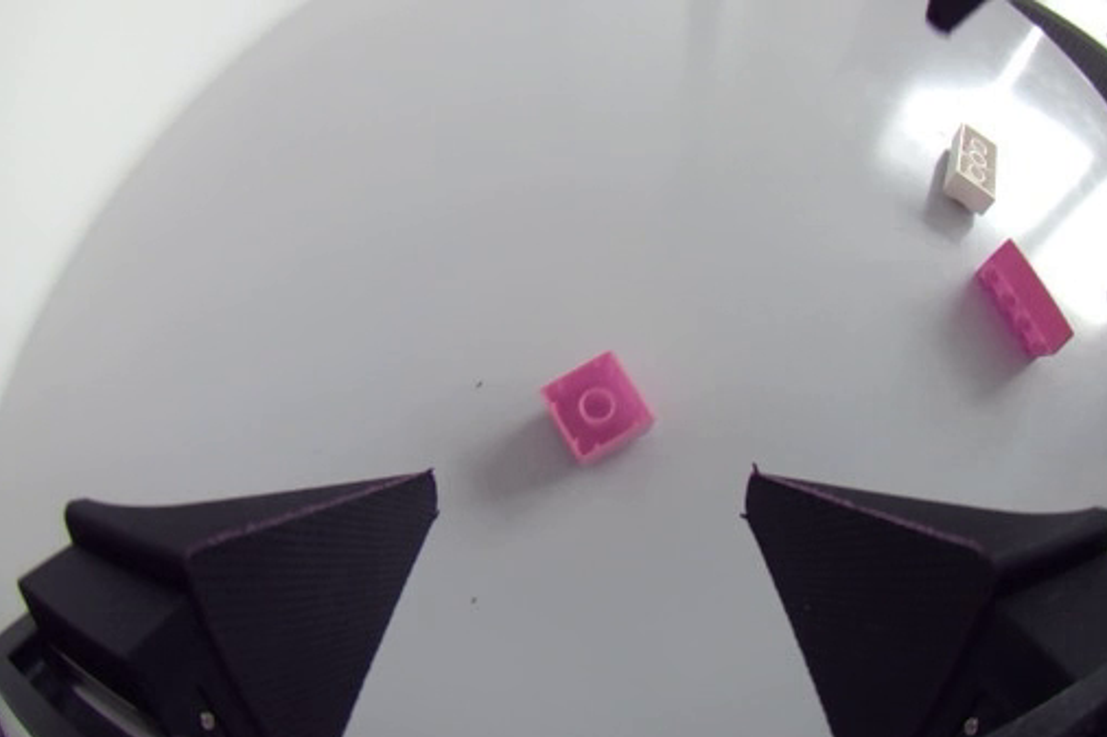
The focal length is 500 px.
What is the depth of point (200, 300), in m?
0.239
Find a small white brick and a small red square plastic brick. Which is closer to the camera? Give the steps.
Small white brick: pixel (972, 162), depth ≈ 21.9 cm
Small red square plastic brick: pixel (602, 416), depth ≈ 18.1 cm
Comparison: 18.1 < 21.9
Closer: small red square plastic brick
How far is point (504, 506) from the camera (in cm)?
18.9
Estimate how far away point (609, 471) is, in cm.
19.2
